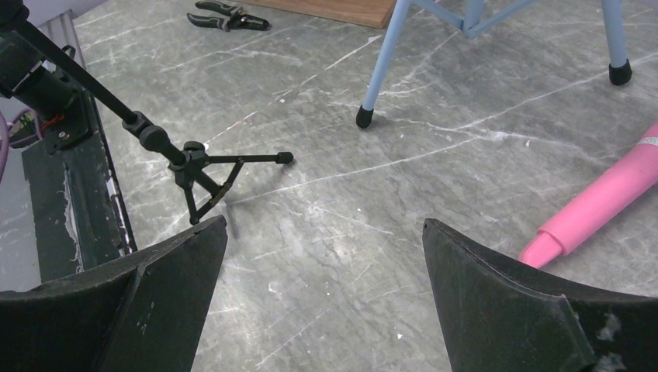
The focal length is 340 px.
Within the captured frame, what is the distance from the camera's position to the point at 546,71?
1.350ft

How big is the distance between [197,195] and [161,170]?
0.078m

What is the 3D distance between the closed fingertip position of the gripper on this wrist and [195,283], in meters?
0.056

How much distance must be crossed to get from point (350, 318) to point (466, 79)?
324 millimetres

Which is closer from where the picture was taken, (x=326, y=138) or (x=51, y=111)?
(x=326, y=138)

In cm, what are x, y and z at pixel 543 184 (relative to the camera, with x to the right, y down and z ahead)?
(21.8, 0.0, 35.0)

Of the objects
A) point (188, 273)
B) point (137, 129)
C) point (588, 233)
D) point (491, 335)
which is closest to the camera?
point (491, 335)

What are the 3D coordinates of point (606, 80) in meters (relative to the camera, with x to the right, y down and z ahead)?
(0.318, -0.122, 0.390)

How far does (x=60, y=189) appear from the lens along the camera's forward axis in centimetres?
47.7

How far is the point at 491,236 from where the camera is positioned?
0.337 m

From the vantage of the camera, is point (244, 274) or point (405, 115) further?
point (405, 115)

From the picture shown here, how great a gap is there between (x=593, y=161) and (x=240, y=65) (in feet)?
1.586

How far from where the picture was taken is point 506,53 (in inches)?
17.17

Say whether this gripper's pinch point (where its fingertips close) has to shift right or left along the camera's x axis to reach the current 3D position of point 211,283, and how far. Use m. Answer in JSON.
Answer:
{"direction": "left", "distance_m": 0.043}

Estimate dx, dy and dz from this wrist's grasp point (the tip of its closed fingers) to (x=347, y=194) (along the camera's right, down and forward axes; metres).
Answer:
(0.020, -0.007, 0.240)

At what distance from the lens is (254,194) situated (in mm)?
415

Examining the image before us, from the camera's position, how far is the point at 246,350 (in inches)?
13.14

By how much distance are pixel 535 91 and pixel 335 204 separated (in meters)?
0.277

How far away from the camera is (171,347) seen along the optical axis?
0.101 metres

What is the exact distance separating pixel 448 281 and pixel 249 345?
0.284 meters

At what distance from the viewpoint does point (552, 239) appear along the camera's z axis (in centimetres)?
30.1

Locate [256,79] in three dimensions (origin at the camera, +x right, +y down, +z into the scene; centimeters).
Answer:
(-11.8, -15.8, 50.6)

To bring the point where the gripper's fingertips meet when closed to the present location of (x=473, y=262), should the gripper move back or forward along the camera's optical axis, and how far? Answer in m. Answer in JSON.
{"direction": "back", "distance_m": 0.055}

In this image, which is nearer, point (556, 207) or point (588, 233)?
point (588, 233)

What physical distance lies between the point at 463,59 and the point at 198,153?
354mm

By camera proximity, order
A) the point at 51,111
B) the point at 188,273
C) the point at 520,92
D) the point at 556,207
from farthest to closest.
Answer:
the point at 51,111, the point at 520,92, the point at 556,207, the point at 188,273

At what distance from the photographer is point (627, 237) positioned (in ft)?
1.024
